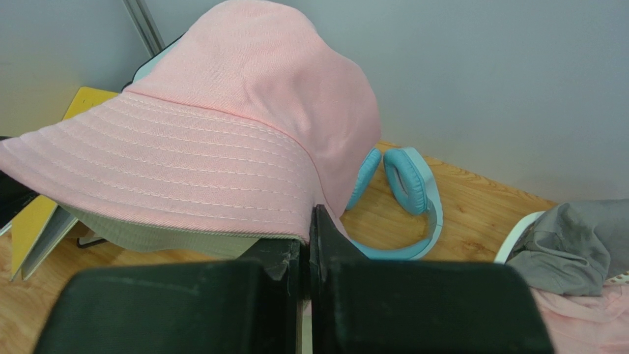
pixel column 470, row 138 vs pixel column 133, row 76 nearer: pixel column 470, row 138
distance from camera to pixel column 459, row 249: 52 cm
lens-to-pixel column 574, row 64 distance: 39 cm
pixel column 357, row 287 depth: 3 cm
